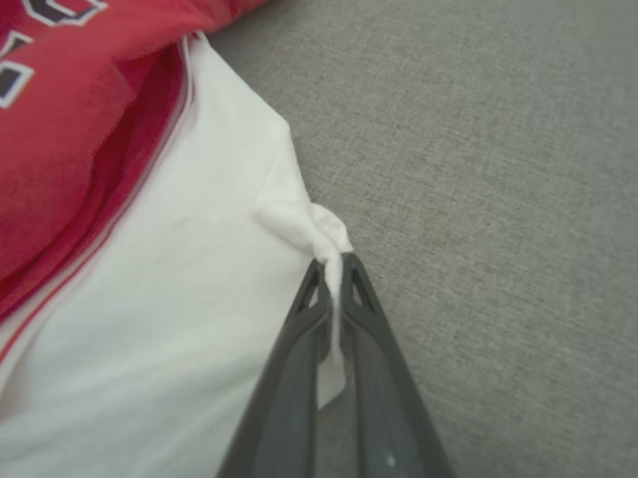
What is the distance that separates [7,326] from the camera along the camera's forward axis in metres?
0.092

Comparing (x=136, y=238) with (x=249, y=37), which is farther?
(x=249, y=37)

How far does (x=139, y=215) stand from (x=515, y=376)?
12.6cm

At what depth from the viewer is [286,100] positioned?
138mm

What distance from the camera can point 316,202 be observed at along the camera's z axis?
118 millimetres

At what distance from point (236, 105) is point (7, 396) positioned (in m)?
0.116

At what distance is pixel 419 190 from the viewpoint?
11.8 centimetres

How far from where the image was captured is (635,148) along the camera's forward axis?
0.407 ft

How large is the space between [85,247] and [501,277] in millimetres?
133

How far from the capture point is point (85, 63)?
90 mm

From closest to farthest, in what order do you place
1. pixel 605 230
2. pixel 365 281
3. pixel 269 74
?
pixel 365 281 < pixel 605 230 < pixel 269 74

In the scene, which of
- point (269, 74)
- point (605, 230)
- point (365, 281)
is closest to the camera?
point (365, 281)

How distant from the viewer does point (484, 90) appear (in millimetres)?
137

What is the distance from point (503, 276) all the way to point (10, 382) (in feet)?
0.492

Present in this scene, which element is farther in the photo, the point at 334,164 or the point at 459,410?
the point at 334,164

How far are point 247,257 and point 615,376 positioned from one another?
4.58 inches

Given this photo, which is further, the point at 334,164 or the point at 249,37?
the point at 249,37

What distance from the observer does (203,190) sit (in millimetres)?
112

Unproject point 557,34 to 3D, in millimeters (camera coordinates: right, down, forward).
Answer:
(117, -100, 154)

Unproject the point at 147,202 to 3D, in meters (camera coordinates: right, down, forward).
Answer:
(-0.057, -0.012, 0.109)

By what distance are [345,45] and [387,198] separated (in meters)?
0.083

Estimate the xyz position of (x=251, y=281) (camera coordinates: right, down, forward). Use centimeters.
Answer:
(-2.1, 1.3, 10.2)

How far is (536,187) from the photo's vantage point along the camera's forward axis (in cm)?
11.8
